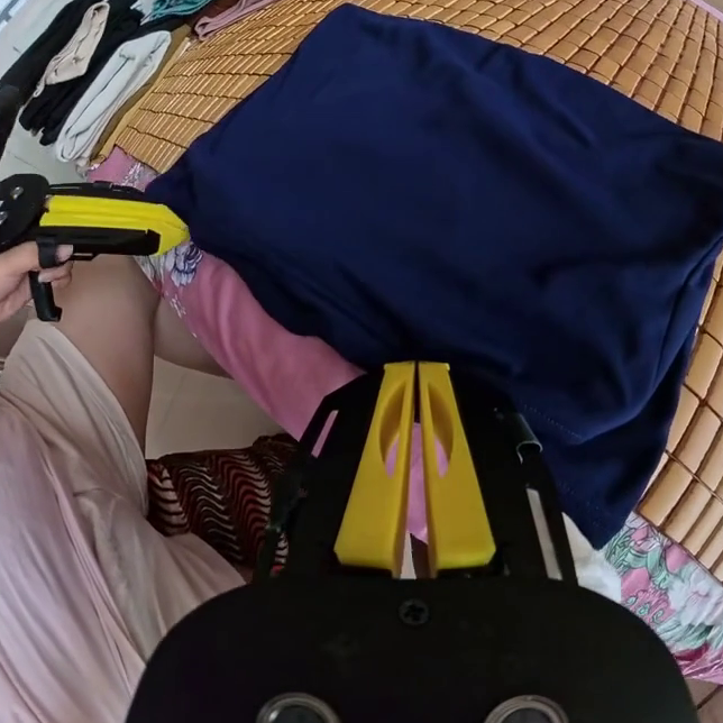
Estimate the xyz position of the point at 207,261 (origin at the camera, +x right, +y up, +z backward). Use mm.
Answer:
(-147, 92, -272)

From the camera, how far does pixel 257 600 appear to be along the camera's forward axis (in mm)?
47

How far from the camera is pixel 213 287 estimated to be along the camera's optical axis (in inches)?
10.49

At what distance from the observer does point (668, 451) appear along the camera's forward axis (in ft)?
0.420

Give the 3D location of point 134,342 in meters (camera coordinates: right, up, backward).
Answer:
(-0.321, 0.026, -0.385)

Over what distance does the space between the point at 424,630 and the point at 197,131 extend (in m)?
0.485

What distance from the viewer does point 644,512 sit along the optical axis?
13.0 centimetres

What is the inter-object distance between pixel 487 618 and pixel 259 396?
0.249 metres

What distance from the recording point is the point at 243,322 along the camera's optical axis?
9.88 inches

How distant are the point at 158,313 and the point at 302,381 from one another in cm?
41.2

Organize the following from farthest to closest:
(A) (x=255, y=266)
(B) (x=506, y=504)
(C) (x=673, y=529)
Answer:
(A) (x=255, y=266)
(C) (x=673, y=529)
(B) (x=506, y=504)

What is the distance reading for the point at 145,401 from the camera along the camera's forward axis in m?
0.395

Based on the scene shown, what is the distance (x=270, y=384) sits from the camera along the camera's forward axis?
24.8 cm

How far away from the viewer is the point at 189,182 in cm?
26.8

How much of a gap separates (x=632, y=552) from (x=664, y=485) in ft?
0.168

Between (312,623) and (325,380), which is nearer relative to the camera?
(312,623)

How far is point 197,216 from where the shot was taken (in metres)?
0.257

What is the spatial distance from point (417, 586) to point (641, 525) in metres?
0.201

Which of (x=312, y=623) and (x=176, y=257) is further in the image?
(x=176, y=257)

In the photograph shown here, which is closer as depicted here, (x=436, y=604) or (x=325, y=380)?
(x=436, y=604)

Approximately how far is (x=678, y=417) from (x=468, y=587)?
0.197 m

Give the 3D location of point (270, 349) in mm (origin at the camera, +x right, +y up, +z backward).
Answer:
(-71, 9, -239)

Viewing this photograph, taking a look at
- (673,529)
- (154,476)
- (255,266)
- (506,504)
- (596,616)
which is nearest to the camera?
(596,616)
